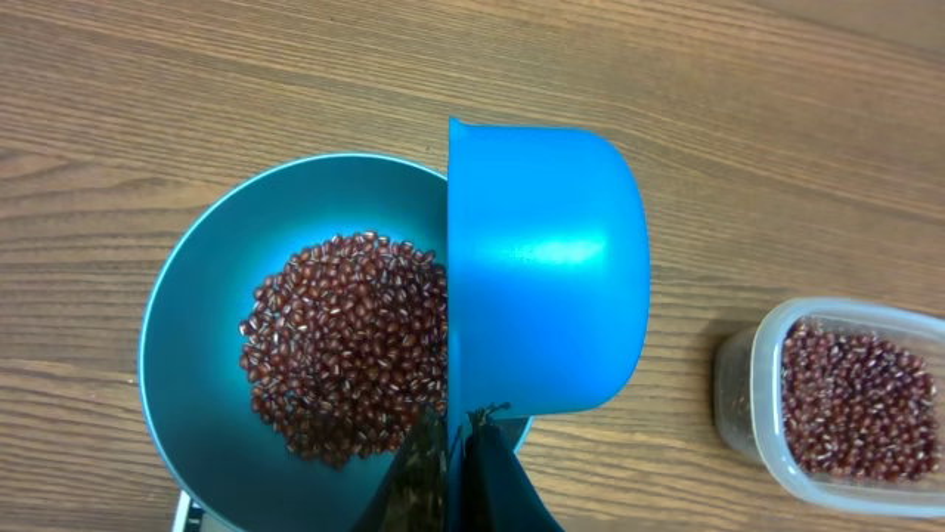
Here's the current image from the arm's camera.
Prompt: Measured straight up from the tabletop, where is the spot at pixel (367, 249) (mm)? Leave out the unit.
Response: 48

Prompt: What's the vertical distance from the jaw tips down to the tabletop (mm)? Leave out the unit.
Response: 211

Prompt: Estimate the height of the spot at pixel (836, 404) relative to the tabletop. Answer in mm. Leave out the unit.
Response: 32

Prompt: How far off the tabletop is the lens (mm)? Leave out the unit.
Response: 309

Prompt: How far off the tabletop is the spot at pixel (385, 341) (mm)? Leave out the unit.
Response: 52

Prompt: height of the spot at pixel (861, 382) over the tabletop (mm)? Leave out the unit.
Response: 34

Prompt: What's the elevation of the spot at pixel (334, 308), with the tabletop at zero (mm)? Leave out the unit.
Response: 52

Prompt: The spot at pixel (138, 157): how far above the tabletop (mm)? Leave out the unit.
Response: 0

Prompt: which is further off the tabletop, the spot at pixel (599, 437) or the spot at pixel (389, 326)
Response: spot at pixel (389, 326)

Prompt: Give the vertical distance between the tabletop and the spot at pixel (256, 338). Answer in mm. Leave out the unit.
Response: 49

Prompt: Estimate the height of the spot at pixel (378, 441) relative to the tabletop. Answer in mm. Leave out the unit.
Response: 54

